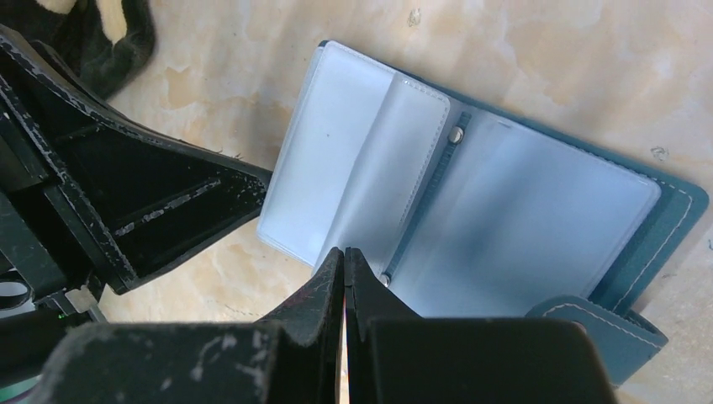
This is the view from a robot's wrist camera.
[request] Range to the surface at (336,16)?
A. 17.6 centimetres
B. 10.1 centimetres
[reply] A. 17.6 centimetres
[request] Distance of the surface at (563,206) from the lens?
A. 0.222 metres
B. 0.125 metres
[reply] B. 0.125 metres
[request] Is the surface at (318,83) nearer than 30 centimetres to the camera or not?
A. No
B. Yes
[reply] B. Yes
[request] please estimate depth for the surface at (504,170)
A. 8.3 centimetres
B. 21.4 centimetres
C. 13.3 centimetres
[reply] C. 13.3 centimetres
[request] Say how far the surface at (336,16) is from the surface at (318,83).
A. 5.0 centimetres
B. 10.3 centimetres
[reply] A. 5.0 centimetres
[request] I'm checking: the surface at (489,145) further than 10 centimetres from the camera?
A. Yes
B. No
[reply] A. Yes
